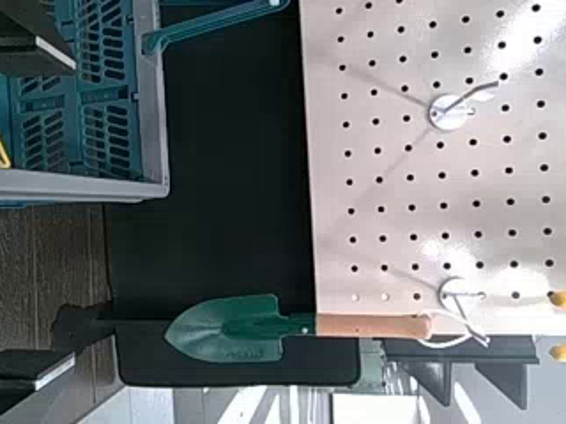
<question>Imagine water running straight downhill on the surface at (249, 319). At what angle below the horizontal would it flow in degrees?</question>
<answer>20 degrees.</answer>
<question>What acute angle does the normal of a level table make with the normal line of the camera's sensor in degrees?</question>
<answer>9 degrees.</answer>
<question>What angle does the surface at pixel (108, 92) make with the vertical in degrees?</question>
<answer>88 degrees.</answer>
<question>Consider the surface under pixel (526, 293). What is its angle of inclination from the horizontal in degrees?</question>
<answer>2 degrees.</answer>
